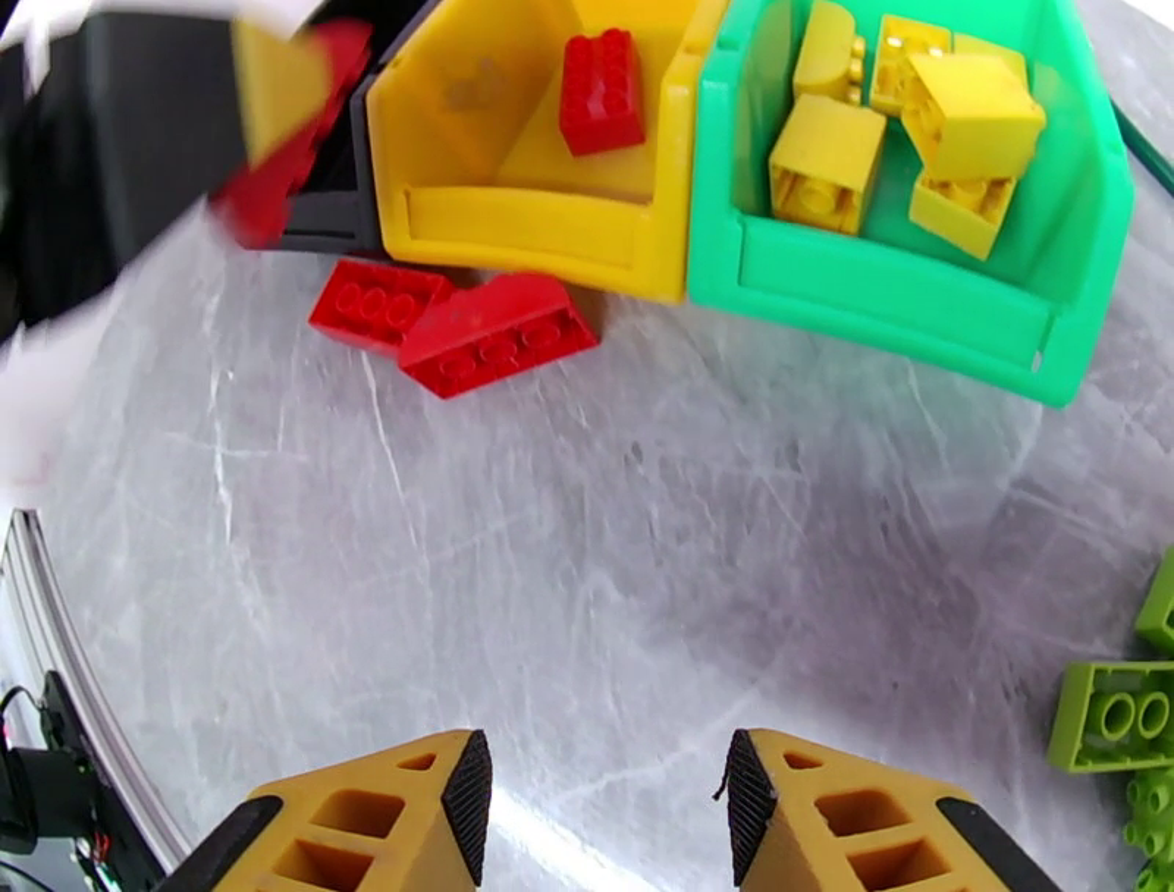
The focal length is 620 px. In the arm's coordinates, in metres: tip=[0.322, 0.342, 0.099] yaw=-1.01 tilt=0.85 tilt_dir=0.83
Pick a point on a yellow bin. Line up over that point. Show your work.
Yellow bin: pixel (596, 211)
Spot straight below the gripper: (699, 708)
Offset right in the picture ≈ -0.015 m
Offset up in the picture ≈ 0.143 m
Picture right, in the arm's axes = (cos(yaw), sin(yaw)) = (cos(-1.01), sin(-1.01)) = (0.532, -0.847)
Picture up, in the arm's axes = (-sin(yaw), cos(yaw)) = (0.847, 0.532)
Move = offset right × picture right + offset up × picture up = -0.015 × (0.532, -0.847) + 0.143 × (0.847, 0.532) = (0.113, 0.089) m
New position = tip + move = (0.322, 0.342) + (0.113, 0.089) = (0.435, 0.431) m
Length of the move = √(0.113² + 0.089²) = 0.144 m
Lined up to begin with (within 0.02 m)? 0.144 ≥ 0.02, so no
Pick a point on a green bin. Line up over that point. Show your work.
Green bin: pixel (1013, 320)
Spot straight below the gripper: (699, 708)
Offset right in the picture ≈ 0.100 m
Offset up in the picture ≈ 0.093 m
Picture right, in the arm's axes = (cos(yaw), sin(yaw)) = (cos(-1.01), sin(-1.01)) = (0.532, -0.847)
Picture up, in the arm's axes = (-sin(yaw), cos(yaw)) = (0.847, 0.532)
Move = offset right × picture right + offset up × picture up = 0.100 × (0.532, -0.847) + 0.093 × (0.847, 0.532) = (0.132, -0.035) m
New position = tip + move = (0.322, 0.342) + (0.132, -0.035) = (0.454, 0.307) m
Length of the move = √(0.132² + (-0.035)²) = 0.137 m
Lined up to begin with (within 0.02 m)? 0.137 ≥ 0.02, so no
